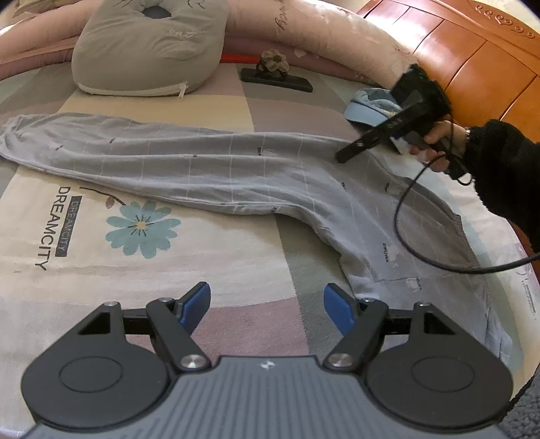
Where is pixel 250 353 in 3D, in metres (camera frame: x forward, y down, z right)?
(0.177, 0.095, -0.013)

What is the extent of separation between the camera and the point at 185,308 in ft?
0.358

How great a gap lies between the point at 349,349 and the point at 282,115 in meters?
0.402

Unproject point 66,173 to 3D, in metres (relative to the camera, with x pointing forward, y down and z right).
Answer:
(0.217, -0.065, -0.234)

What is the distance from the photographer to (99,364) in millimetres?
48

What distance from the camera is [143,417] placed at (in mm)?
36

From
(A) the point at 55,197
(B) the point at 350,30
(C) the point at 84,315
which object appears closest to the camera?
(C) the point at 84,315

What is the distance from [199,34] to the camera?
1.117ft

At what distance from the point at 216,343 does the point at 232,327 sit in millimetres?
19

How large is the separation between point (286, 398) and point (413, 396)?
29mm

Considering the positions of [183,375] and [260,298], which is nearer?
[183,375]

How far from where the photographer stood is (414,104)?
28.4 cm

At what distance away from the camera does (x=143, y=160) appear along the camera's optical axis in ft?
0.849

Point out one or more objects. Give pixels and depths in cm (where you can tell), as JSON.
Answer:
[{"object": "wooden headboard", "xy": [472, 60]}, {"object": "patterned bed sheet", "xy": [101, 270], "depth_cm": 18.1}, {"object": "grey pillow", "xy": [149, 50], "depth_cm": 31.0}, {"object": "blue cap", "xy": [371, 106], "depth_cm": 46.2}, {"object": "pink bolster", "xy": [321, 37], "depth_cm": 51.2}]

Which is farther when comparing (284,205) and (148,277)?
(284,205)

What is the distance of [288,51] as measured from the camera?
0.562 m

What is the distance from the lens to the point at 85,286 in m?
0.168

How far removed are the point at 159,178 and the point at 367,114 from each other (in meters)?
0.417
